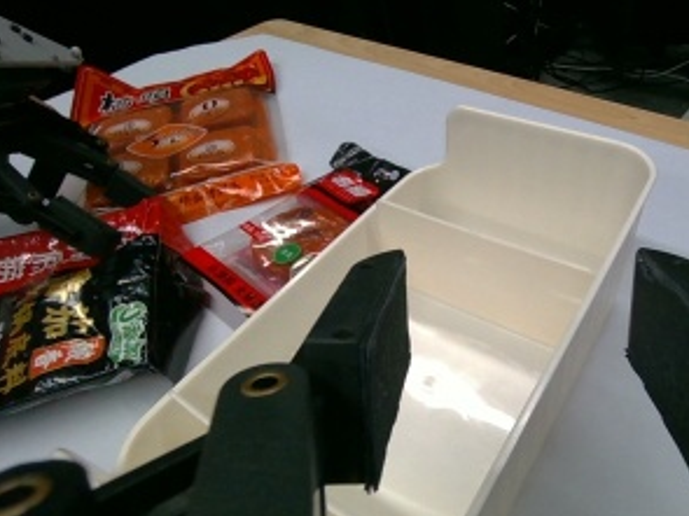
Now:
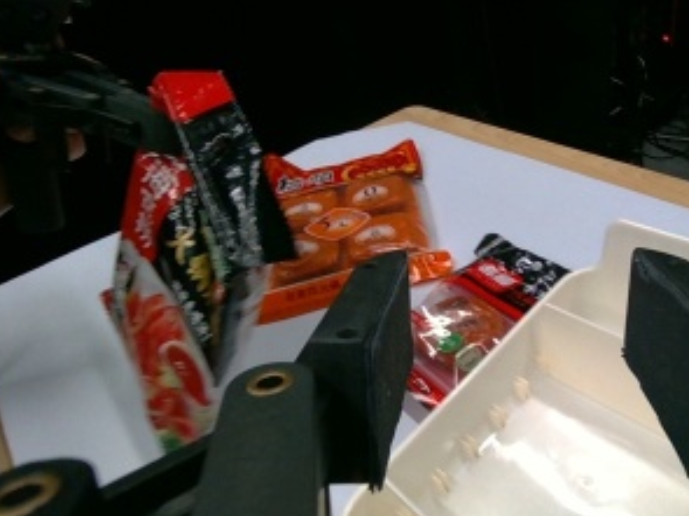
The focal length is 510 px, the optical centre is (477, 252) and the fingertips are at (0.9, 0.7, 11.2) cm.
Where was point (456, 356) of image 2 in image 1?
[292, 267]
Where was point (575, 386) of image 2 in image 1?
[422, 288]
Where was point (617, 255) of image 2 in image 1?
[461, 147]
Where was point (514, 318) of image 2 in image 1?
[353, 220]
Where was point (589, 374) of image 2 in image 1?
[434, 274]
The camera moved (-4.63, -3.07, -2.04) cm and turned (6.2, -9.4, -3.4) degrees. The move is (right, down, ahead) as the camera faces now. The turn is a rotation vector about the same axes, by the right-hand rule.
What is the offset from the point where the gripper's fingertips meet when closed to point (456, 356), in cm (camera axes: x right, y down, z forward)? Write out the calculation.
Same point in image 1: (292, 267)
Lens distortion: small
Corrected for the turn = (292, 267) rotated by (-6.2, 9.4, 3.4) degrees = (379, 313)
Shift in x = 379 - 456 = -77 px
Pixels from centre = 379 - 477 = -98 px
Depth = (focal length * move right - pixels from centre * move ahead) / shift = (510 * (-4.63) - (-98) * (-2.04)) / (-77) = (-2361.3 - 199.92) / (-77) = -2561.22 / (-77) = 33.3 cm
Right of the camera = (x - centre x) * depth / focal length = (456 - 477) * 33.3 / 510 = -1.4 cm
Down from the camera = (y - centre y) * depth / focal length = (356 - 252) * 33.3 / 510 = 6.8 cm
Offset = (right, down, depth) - fingertips = (-1.4, 6.8, 33.3) - (0.9, 0.7, 11.2) = (-2.3, 6.1, 22.1) cm
Between the fingers? no
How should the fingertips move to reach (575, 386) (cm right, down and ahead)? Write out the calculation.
Same point in image 1: (422, 288)
Lens distortion: small
Corrected for the turn = (422, 288) rotated by (-6.2, 9.4, 3.4) degrees = (502, 343)
Shift in x = 502 - 575 = -73 px
Pixels from centre = 502 - 477 = 25 px
Depth = (focal length * move right - pixels from centre * move ahead) / shift = (510 * (-4.63) - 25 * (-2.04)) / (-73) = (-2361.3 - (-51)) / (-73) = -2310.3 / (-73) = 31.6 cm
Right of the camera = (x - centre x) * depth / focal length = (575 - 477) * 31.6 / 510 = 6.1 cm
Down from the camera = (y - centre y) * depth / focal length = (386 - 252) * 31.6 / 510 = 8.3 cm
Offset = (right, down, depth) - fingertips = (6.1, 8.3, 31.6) - (0.9, 0.7, 11.2) = (5.2, 7.6, 20.4) cm
Between the fingers? no
